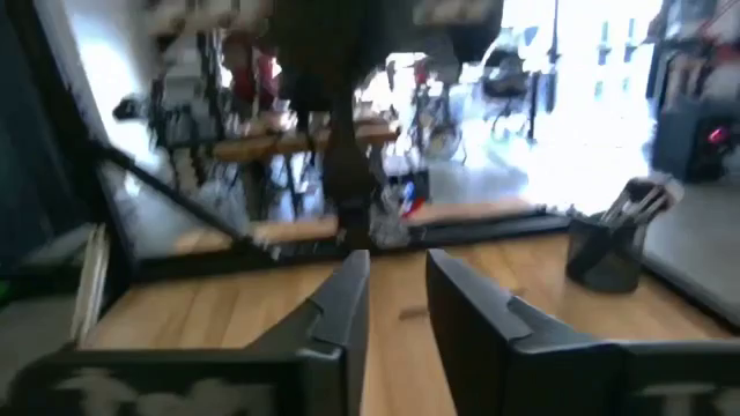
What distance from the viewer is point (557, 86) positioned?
3.657 meters

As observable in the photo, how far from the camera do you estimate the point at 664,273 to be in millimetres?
462

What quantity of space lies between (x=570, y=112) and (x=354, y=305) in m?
4.299

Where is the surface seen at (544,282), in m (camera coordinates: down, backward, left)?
(0.101, -0.491, -0.231)

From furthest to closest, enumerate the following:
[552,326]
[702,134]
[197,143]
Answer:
1. [702,134]
2. [197,143]
3. [552,326]

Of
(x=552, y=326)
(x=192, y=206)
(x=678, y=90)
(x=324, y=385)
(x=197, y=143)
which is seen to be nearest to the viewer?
(x=324, y=385)

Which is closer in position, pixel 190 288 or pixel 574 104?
pixel 190 288

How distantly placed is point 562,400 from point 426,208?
678 mm

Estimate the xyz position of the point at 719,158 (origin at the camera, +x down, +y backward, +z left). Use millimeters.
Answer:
(-333, -2685, -2534)

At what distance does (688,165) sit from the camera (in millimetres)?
2728

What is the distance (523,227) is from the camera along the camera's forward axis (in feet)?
1.986

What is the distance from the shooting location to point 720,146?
104.42 inches

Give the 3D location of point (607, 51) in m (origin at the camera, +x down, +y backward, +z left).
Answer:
(-1.445, -3.504, -2.255)

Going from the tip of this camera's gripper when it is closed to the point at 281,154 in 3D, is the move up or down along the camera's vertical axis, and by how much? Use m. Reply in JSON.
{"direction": "up", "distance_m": 0.236}

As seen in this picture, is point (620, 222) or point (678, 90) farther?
point (678, 90)

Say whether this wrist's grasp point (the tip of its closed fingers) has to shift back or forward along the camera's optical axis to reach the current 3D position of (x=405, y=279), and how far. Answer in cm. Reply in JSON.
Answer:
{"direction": "forward", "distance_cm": 42.4}

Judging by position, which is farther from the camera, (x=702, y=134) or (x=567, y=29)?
(x=567, y=29)

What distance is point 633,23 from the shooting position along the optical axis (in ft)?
11.147

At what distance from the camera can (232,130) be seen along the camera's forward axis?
1681 millimetres

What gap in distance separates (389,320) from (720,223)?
2.617 meters

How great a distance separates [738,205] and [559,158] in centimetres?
134.2

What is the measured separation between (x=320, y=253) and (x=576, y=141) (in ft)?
12.904

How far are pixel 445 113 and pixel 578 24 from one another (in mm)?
1457

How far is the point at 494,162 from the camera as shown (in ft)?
11.857

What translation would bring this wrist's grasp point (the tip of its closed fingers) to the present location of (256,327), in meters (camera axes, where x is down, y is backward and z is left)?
(0.133, -0.356, 0.148)

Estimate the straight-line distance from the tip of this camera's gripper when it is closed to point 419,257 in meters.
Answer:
0.485

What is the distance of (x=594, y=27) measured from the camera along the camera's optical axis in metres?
3.440
